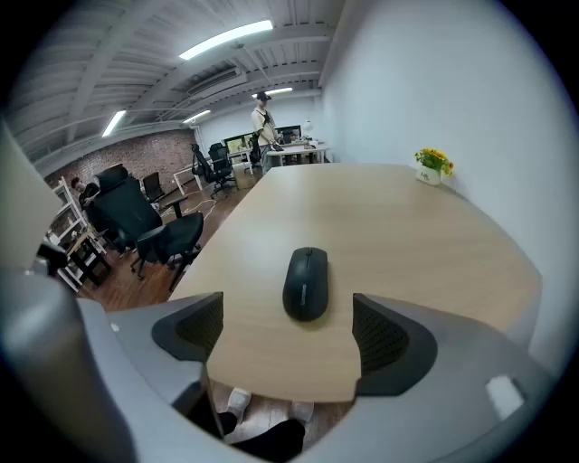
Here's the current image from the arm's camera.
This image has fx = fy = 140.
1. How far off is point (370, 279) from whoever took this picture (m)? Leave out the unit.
0.18
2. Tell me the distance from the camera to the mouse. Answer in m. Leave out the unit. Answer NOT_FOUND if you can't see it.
0.16
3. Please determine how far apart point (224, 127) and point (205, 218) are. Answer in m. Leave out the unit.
5.02
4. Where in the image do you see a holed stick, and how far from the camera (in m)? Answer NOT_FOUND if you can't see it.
NOT_FOUND
